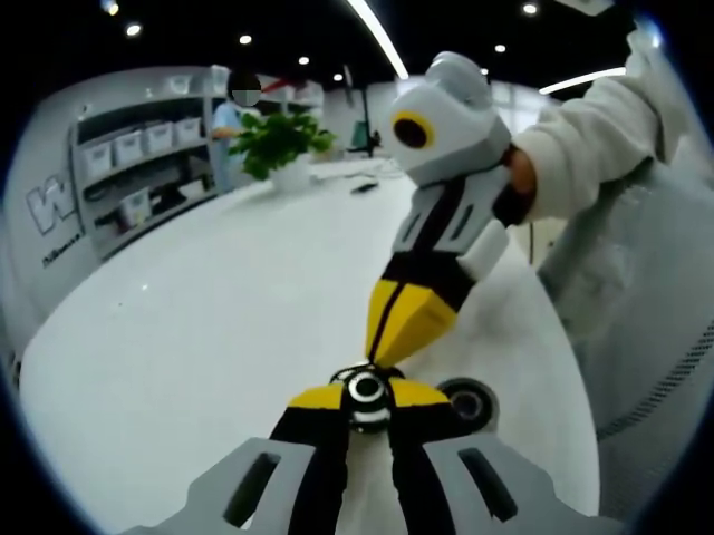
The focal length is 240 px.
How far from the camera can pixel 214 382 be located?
14.1 centimetres

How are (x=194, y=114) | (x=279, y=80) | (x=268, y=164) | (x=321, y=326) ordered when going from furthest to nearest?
(x=279, y=80) > (x=194, y=114) > (x=268, y=164) > (x=321, y=326)

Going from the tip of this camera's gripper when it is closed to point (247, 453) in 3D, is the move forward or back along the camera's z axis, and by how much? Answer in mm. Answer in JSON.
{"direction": "back", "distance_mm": 68}

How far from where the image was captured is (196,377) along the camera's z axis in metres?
0.144

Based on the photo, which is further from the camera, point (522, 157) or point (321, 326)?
point (321, 326)

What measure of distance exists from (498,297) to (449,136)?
0.520 ft

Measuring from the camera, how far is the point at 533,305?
0.185 meters

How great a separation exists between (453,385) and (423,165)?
0.457 ft

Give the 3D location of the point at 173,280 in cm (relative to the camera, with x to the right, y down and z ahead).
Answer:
(-30.1, 0.9, 29.0)

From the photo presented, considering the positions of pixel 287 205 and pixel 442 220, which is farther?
pixel 287 205

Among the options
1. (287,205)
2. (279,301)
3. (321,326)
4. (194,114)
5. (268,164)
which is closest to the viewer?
(321,326)

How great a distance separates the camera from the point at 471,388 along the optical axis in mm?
111

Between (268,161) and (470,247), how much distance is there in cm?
73.4

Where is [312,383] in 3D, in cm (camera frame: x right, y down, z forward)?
(-3.3, 7.3, 14.4)

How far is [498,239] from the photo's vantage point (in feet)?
0.331

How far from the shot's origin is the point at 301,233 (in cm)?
38.5

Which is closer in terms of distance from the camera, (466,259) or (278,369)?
(466,259)

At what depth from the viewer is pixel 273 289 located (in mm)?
247

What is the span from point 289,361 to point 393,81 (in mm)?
5065

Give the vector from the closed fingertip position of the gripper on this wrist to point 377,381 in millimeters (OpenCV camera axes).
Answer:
(5, 2, 8)

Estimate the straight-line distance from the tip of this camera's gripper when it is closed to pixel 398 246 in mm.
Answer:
89

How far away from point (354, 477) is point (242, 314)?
0.590 ft

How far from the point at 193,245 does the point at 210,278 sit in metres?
0.211

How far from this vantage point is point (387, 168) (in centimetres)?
103.3

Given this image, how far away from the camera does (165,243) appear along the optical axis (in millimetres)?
481

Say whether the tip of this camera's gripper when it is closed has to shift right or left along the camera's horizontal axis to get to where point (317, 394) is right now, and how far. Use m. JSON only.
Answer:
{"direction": "left", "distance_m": 0.024}

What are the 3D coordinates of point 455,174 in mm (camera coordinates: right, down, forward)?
(62, -66, 139)
